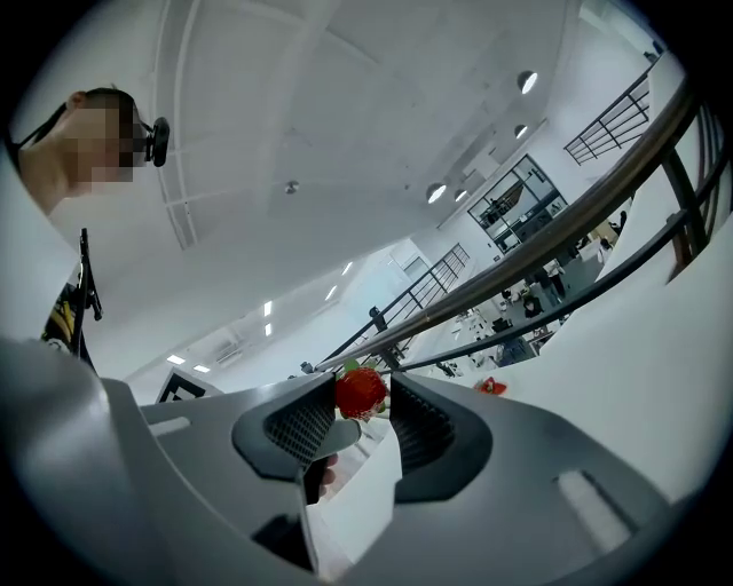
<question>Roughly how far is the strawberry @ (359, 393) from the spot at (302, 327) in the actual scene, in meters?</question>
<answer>7.72</answer>
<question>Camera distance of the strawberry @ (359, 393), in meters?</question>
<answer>0.10</answer>
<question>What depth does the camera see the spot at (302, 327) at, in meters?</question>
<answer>7.18</answer>
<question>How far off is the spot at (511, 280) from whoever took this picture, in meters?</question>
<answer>0.41</answer>
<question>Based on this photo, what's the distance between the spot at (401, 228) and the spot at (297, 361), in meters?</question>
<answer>6.25</answer>
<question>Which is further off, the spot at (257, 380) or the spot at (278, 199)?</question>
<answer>spot at (257, 380)</answer>
